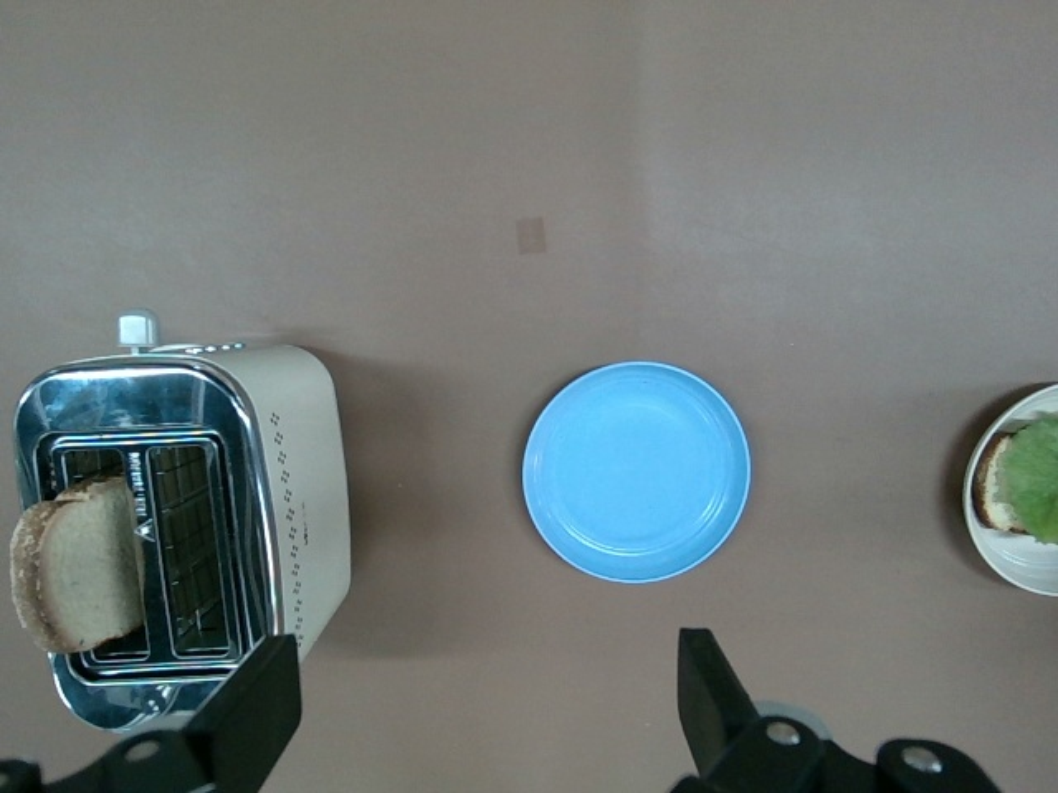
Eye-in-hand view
Determine the physical width of the blue plate. Answer in cm.
=> 20.1 centimetres
Checking: how far is the toaster from my camera right now? Answer in cm.
=> 41.7 centimetres
